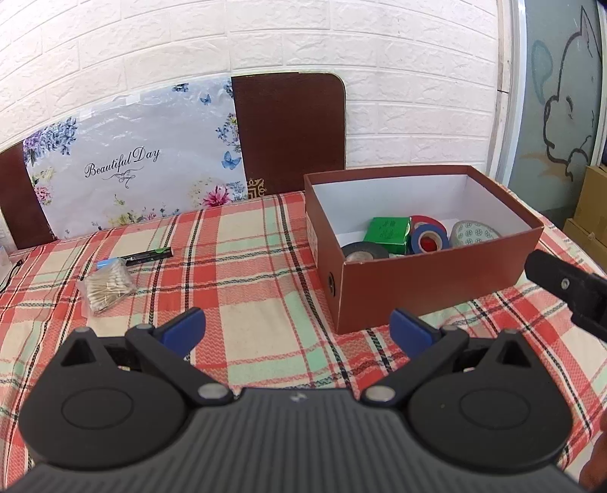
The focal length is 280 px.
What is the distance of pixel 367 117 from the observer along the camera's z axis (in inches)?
19.83

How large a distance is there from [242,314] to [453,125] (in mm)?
610

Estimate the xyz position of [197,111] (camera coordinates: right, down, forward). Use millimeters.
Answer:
(-162, -221, 415)

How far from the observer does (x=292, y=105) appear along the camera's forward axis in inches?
17.56

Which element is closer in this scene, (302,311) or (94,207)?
(302,311)

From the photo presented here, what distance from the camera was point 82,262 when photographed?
37.4 centimetres

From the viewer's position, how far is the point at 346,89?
0.466 m

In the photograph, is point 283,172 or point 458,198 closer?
point 458,198

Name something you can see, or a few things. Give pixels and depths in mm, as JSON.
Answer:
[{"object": "plaid tablecloth", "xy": [247, 266], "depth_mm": 363}, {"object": "cotton-swab bag", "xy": [106, 290], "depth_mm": 302}, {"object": "floral board", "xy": [133, 163], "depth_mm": 429}, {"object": "green packet", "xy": [387, 231], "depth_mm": 358}]

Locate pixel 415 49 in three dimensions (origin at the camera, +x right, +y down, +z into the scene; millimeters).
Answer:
(244, -396, 435)

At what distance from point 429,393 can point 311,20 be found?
536 millimetres

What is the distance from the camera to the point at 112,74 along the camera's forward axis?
0.349 metres

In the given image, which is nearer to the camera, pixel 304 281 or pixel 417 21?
pixel 304 281

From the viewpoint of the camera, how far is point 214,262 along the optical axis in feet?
1.207

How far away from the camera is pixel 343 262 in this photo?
8.49 inches

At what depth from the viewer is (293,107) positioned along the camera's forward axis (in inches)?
17.63

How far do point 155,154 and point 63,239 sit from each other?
298 mm

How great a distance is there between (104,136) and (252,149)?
27.5 centimetres
